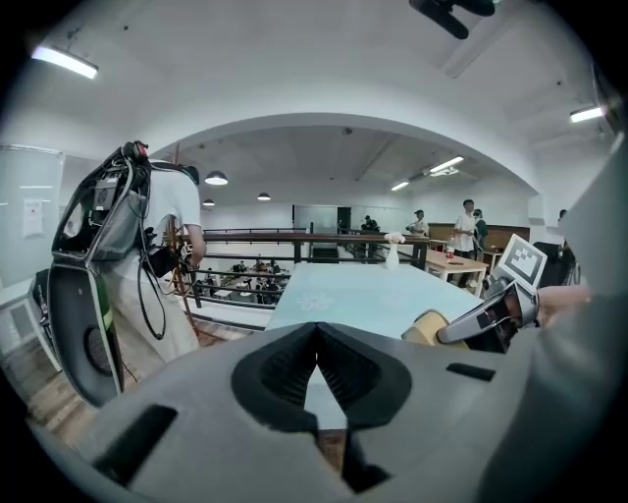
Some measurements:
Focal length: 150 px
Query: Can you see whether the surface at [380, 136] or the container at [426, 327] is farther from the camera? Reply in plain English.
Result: The more distant is the surface at [380, 136].
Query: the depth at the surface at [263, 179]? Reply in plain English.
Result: I'd say 6.02 m.
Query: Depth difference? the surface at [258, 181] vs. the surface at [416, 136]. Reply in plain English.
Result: The surface at [258, 181] is farther by 4.83 m.
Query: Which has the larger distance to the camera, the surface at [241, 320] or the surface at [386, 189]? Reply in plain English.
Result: The surface at [386, 189] is the more distant one.
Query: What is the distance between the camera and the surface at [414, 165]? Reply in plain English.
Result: The depth is 4.10 m.
